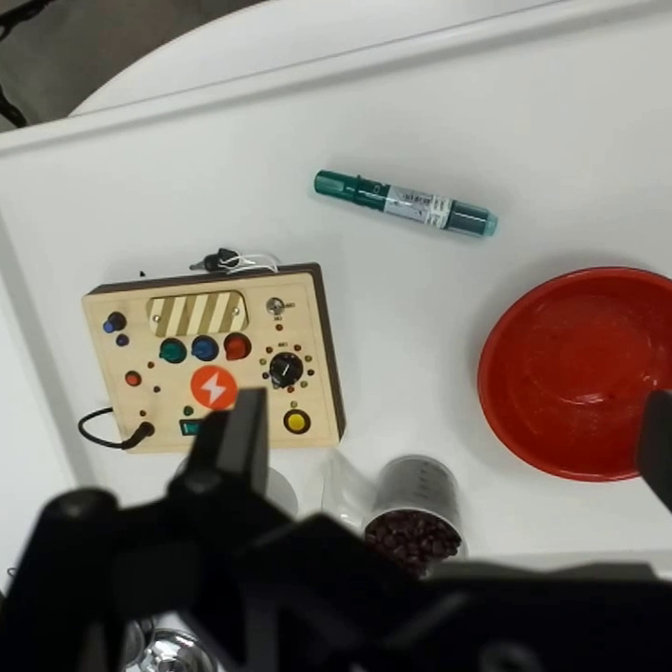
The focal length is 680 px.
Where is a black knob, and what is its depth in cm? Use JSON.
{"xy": [286, 370], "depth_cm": 54.0}
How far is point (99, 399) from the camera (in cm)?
62.5
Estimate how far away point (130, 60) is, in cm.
146.9
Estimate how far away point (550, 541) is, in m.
0.59
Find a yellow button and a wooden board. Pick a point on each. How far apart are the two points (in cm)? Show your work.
Yellow button: pixel (298, 423), depth: about 56.0 cm
Wooden board: pixel (194, 314), depth: about 53.7 cm
Offset in the image plane: about 12.0 cm
Depth offset = 56.0 - 53.7 = 2.3 cm
Distance = sqrt(offset in the image plane^2 + depth offset^2) = sqrt(12.0^2 + 2.3^2) = 12.2 cm
